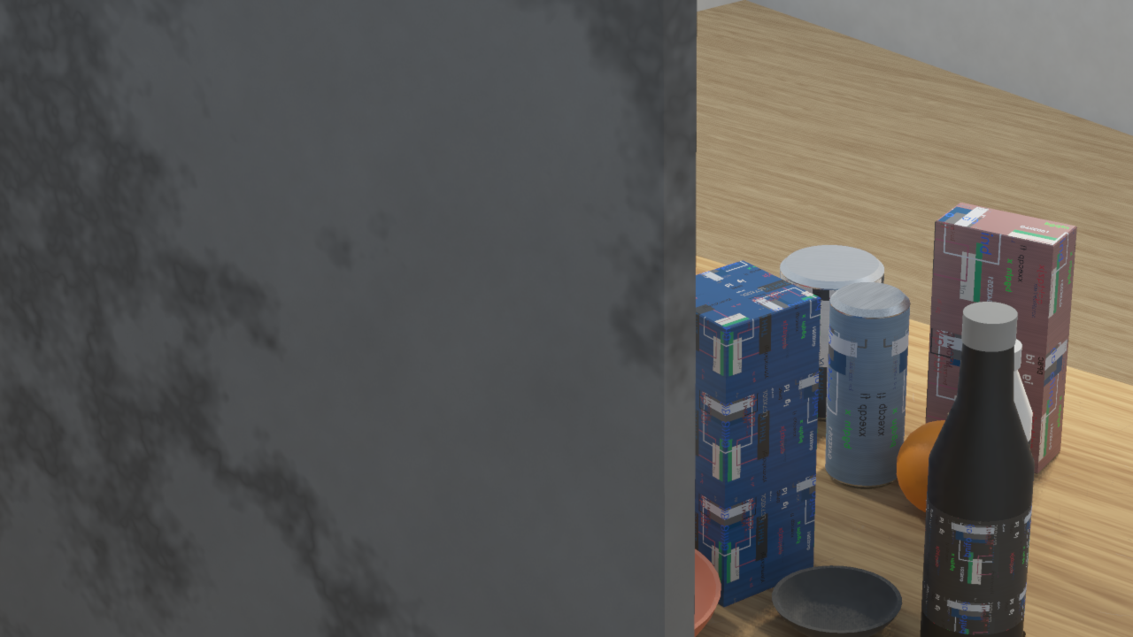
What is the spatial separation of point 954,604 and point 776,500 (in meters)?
0.152

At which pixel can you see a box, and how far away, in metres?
(1018, 280), 1.618 metres

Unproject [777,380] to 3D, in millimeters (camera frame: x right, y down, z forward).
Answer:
(128, 38, 1474)

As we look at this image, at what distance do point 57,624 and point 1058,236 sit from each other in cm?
70.9

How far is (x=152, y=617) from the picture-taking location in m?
1.230

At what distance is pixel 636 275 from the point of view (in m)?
0.931

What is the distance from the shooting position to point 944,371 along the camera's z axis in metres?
1.676

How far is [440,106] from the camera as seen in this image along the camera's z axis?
0.970 metres

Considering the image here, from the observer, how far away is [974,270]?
163.4 centimetres

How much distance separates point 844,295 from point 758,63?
10.787 feet

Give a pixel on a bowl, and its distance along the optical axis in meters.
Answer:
[836, 602], 1.509 meters

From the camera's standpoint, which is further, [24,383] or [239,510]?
[24,383]

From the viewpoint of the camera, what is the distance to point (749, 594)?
152.3cm

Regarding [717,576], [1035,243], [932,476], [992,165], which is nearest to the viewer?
[932,476]

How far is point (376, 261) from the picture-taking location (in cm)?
102.7

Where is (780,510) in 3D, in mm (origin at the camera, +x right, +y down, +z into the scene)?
(133, 119, 1514)

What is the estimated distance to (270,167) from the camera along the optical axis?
1.052m

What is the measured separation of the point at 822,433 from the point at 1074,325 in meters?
2.059

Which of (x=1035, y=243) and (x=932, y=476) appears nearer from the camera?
(x=932, y=476)
